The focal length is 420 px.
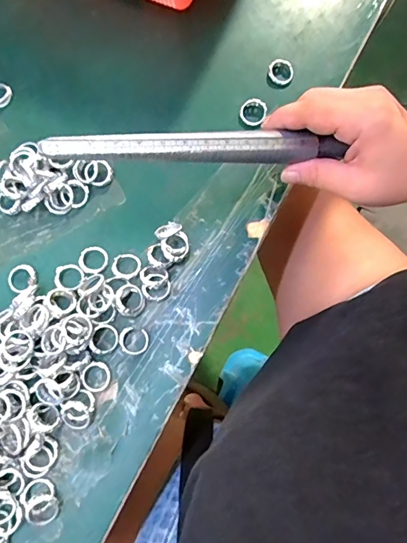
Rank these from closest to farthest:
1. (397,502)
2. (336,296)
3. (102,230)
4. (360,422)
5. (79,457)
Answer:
(397,502), (360,422), (79,457), (102,230), (336,296)

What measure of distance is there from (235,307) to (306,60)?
713mm

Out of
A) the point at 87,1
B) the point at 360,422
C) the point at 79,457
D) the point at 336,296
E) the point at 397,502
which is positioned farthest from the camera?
the point at 336,296

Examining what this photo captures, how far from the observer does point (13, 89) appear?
14.19 inches

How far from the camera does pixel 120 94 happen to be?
352 mm

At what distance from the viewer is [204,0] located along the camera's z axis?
0.373 metres

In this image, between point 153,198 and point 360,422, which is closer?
point 360,422

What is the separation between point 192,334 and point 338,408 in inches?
5.37

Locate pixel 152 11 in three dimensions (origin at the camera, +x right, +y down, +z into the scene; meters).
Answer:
(-0.046, -0.235, 0.376)

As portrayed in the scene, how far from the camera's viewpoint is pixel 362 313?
0.251 metres

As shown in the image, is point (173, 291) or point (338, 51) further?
point (338, 51)

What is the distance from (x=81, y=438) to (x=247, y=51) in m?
0.339

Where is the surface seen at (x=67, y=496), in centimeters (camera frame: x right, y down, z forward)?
(-9.5, 15.7, 29.0)

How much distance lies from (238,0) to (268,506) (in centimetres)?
39.1

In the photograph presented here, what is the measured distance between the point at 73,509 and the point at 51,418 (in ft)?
0.207

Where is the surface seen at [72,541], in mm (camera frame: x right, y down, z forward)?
(-89, 183, 283)

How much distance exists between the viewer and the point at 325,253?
0.468 metres

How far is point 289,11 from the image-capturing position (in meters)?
0.368

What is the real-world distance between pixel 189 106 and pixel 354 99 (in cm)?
14.4

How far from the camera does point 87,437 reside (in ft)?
0.970

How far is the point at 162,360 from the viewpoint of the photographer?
0.309m

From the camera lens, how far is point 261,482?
184 mm

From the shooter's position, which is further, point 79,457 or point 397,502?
point 79,457
